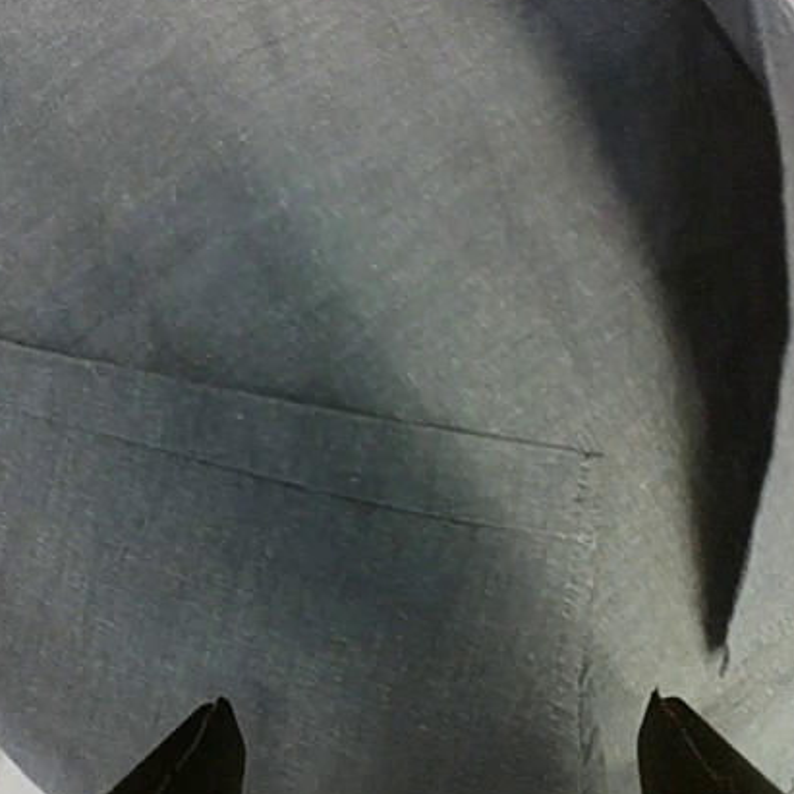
Question: Measure how far the grey cloth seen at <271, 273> is from the gripper's fingertips.
A) 8.5 cm
B) 5.1 cm
C) 14.2 cm
Answer: A) 8.5 cm

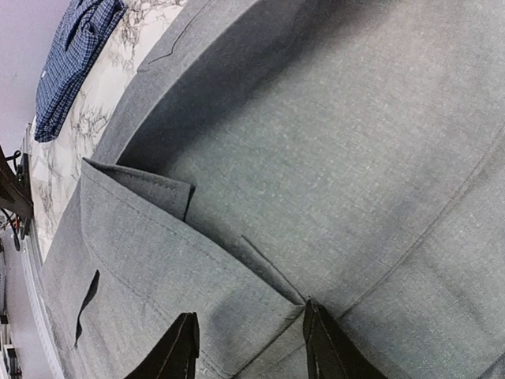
Question: Measure how far the pinched grey cloth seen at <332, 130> is from the gripper's fingertips.
A) 4.2 cm
B) 8.1 cm
C) 15.6 cm
Answer: B) 8.1 cm

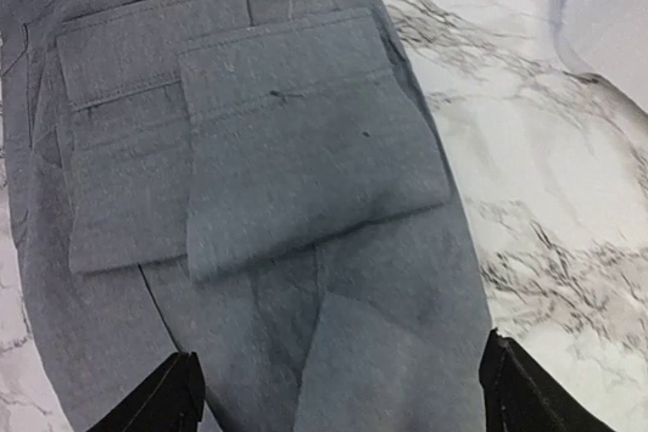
Question: Measure how far the grey cloth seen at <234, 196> is from the gripper's fingertips.
A) 11.9 cm
B) 2.7 cm
C) 25.1 cm
D) 5.7 cm
Answer: A) 11.9 cm

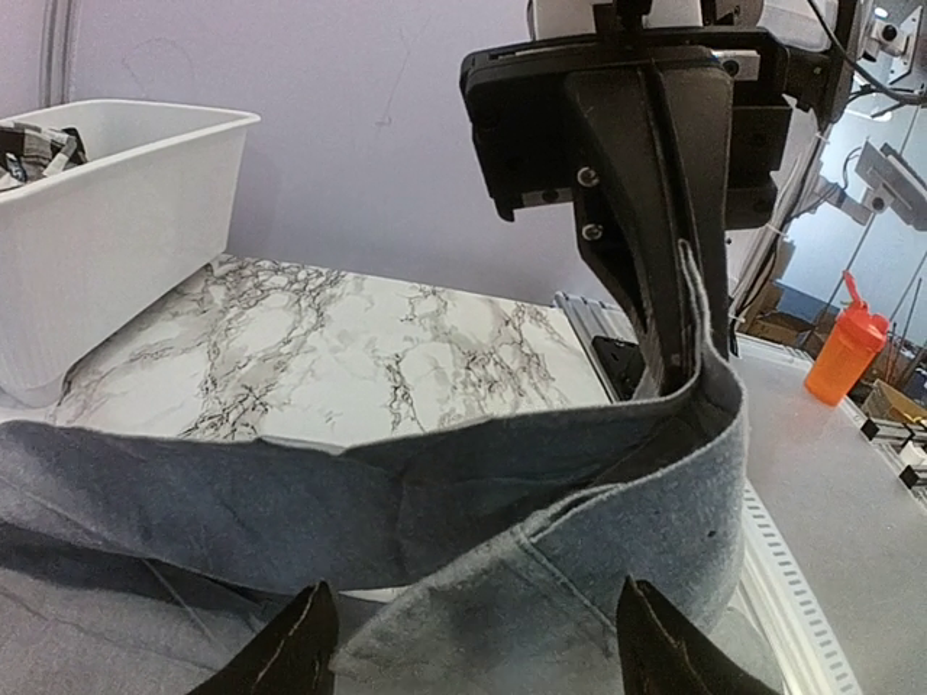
Question: Measure how far the pinched grey cloth seen at <165, 614> is from the gripper's fingertips.
A) 20.0 cm
B) 9.8 cm
Answer: A) 20.0 cm

